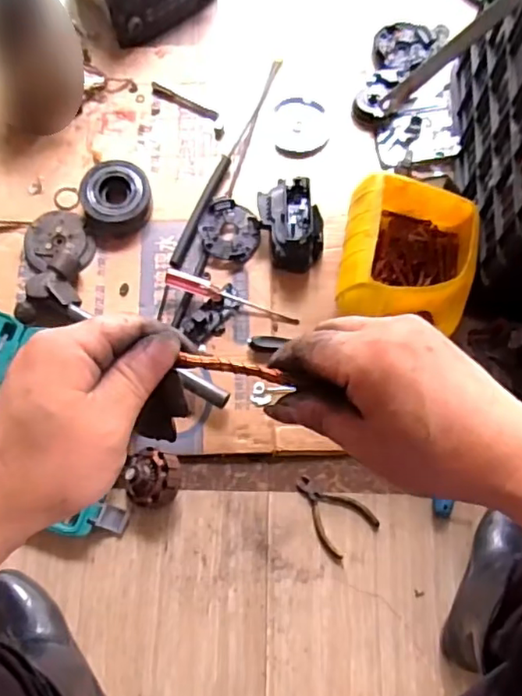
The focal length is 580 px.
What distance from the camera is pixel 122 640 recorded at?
70.4 centimetres

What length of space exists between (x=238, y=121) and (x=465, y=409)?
2.800 feet

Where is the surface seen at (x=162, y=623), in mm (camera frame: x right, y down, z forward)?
(-129, 362, 713)

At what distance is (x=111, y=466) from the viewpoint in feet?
0.842

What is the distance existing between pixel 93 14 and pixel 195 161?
38.5cm

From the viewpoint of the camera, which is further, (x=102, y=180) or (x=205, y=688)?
(x=102, y=180)

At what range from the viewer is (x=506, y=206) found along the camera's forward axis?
2.524 feet

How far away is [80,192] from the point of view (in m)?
0.927

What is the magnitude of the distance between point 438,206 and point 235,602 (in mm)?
620

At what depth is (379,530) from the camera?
766mm

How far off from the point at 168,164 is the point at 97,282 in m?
0.231

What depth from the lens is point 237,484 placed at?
78.0 cm

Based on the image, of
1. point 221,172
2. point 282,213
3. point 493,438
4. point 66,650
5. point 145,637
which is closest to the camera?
point 493,438

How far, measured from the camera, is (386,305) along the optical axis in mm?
770

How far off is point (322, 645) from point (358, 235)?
54.1 centimetres

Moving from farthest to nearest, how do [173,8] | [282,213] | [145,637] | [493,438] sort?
[173,8] > [282,213] > [145,637] > [493,438]

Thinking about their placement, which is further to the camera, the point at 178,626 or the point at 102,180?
the point at 102,180

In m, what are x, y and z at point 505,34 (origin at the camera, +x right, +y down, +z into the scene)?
(0.319, -0.402, 0.828)

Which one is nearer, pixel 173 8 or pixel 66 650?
pixel 66 650

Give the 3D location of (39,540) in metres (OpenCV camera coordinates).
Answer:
(-0.299, 0.260, 0.749)

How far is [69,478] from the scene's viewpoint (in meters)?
0.244

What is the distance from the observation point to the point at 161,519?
2.492 ft

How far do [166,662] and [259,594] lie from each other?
147mm
